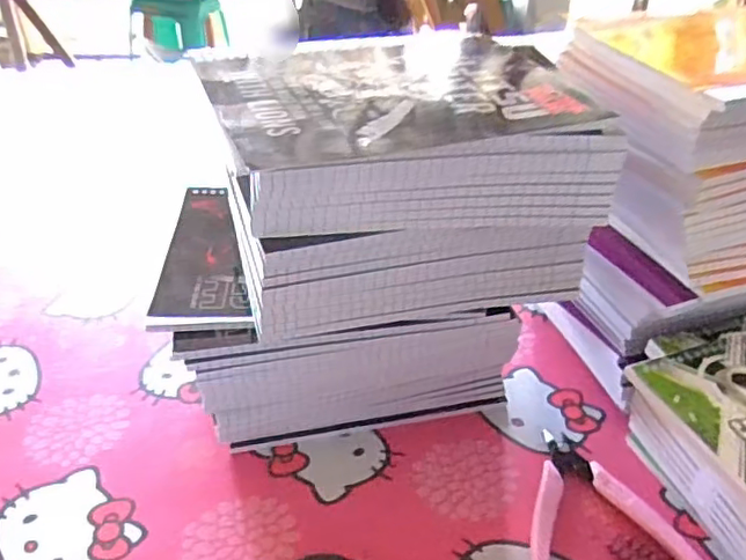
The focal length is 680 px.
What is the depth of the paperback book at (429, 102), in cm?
38.0
